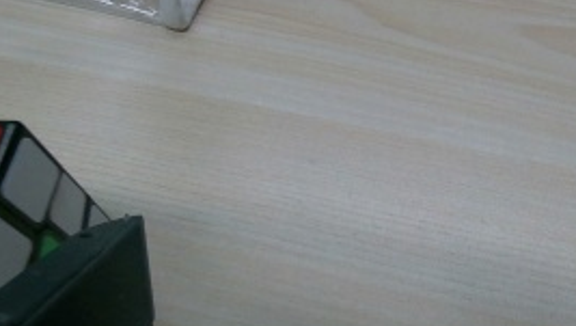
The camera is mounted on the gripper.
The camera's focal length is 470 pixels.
### I need to know which of the spot at pixel column 393, row 309 and the spot at pixel column 223, row 65 is farther from the camera.
The spot at pixel column 223, row 65.

### Depth to the spot at pixel column 441, row 299, please.
Approx. 129 mm.

### Checking: how far is the spot at pixel column 378, row 143 from my camera right now?
Approx. 160 mm.

### Find the depth of the spot at pixel column 454, row 294.
Approx. 129 mm.

